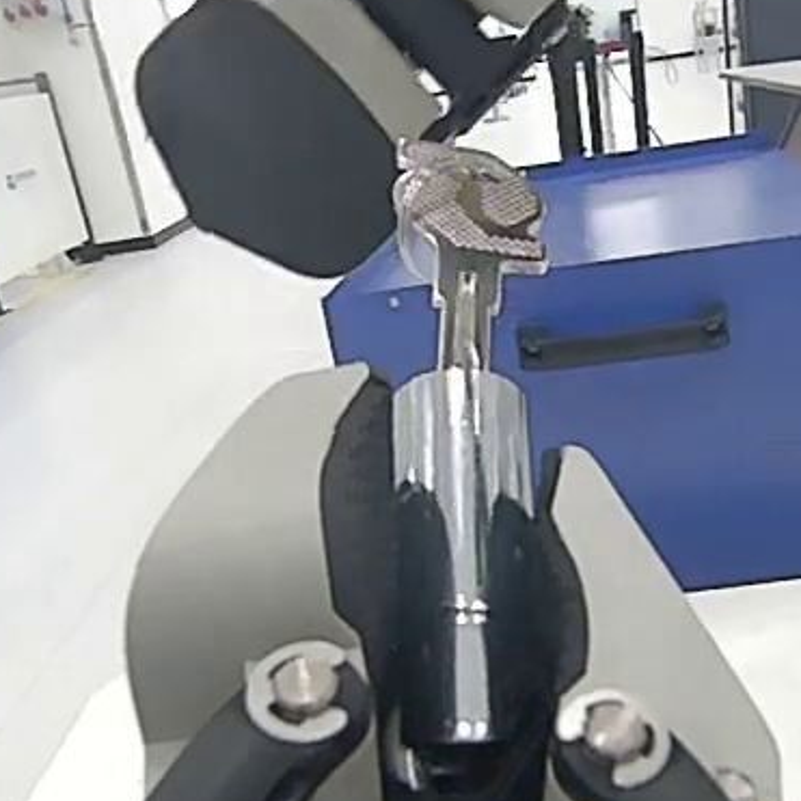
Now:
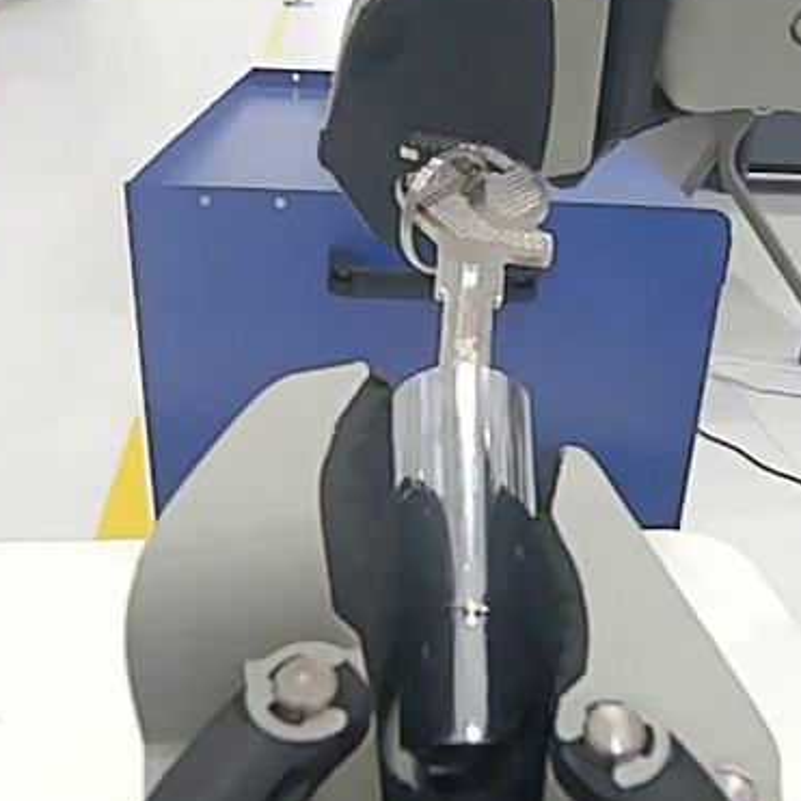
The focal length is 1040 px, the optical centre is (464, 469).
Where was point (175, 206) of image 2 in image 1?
[370, 312]
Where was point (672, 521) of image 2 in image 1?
out of view
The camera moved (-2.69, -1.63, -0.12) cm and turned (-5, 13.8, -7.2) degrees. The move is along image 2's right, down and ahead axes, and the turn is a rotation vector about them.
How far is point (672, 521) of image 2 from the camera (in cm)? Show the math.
Match in image 1: out of view, so can't triangulate
Depth by eye: about 78.9 cm
